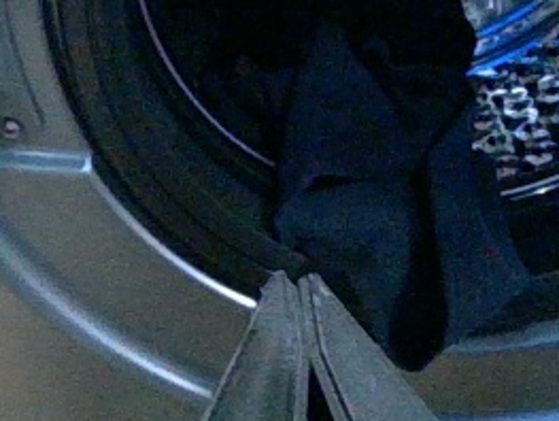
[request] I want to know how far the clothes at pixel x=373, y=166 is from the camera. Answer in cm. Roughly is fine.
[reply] ~52cm
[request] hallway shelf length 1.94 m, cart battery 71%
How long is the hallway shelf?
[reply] The hallway shelf is 1.94 m long.
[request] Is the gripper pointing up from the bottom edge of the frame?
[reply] Yes, its two tips point up from the bottom edge.
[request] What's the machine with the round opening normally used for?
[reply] washing or drying laundry
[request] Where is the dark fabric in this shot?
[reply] It's hanging over the rim of a laundry machine's round opening.
